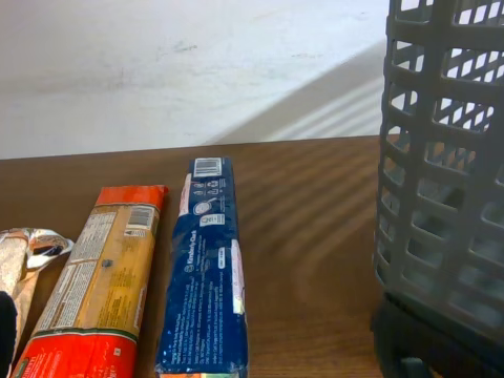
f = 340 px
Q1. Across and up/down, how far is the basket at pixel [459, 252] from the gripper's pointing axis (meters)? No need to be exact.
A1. right: 0.14 m, down: 0.04 m

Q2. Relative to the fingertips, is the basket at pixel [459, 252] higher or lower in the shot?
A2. higher

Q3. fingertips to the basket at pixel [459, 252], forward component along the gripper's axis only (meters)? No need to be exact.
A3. 0.09 m

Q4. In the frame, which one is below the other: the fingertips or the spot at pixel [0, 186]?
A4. the fingertips

